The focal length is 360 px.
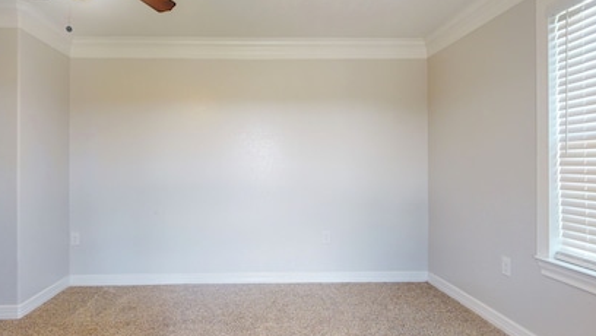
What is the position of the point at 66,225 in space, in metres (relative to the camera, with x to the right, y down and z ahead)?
(-2.19, 0.54, 3.23)

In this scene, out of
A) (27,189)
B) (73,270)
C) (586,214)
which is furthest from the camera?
(73,270)

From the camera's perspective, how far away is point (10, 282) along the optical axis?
2.54 m

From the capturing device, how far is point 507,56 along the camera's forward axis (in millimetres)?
2600

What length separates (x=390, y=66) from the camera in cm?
368

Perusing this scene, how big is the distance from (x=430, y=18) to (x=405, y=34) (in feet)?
1.25

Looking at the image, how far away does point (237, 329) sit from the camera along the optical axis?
2.53m

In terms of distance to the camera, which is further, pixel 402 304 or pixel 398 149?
pixel 398 149

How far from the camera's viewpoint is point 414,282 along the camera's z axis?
367 cm

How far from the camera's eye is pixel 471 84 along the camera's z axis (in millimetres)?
3015

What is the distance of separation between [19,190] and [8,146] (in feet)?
1.12

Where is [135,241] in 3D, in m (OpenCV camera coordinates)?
(-1.58, 0.71, 3.37)

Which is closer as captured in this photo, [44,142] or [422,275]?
[44,142]

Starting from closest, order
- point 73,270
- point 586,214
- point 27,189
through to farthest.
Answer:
1. point 586,214
2. point 27,189
3. point 73,270

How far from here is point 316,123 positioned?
3.61 meters

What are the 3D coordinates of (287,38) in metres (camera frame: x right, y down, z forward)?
(-0.12, -1.23, 3.44)

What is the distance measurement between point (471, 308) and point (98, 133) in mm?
3561

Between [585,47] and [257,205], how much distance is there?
2.60 m

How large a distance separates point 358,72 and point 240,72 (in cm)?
116

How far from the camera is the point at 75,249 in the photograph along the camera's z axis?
328cm

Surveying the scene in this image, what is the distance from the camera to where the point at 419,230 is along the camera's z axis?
3.74 metres

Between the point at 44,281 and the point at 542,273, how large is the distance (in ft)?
11.9

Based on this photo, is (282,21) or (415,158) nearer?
(282,21)
